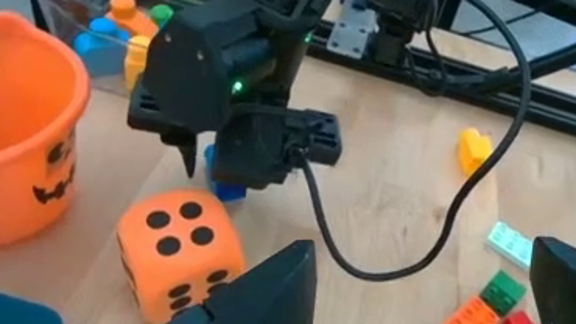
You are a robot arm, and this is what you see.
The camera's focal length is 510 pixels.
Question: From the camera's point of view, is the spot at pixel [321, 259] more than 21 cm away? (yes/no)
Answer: yes

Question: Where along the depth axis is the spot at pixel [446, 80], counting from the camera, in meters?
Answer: 0.677 m

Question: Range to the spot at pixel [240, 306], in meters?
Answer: 0.076 m

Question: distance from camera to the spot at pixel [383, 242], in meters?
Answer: 0.510 m

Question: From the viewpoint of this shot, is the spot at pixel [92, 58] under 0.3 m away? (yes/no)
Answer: no

